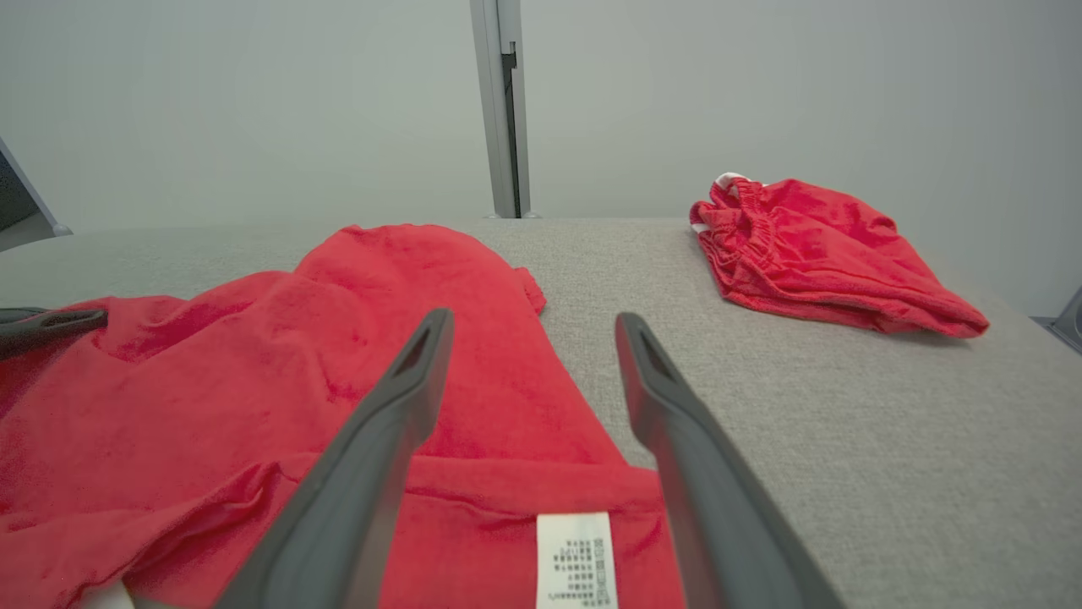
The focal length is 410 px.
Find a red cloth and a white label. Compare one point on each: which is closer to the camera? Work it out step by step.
Red cloth: at (174, 415), depth ≈ 18.1 cm
White label: at (576, 567), depth ≈ 13.4 cm
Compare the depths: 13.4 < 18.1
Answer: white label
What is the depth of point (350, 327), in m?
0.228
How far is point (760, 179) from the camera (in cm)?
62.7
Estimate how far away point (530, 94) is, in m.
0.600
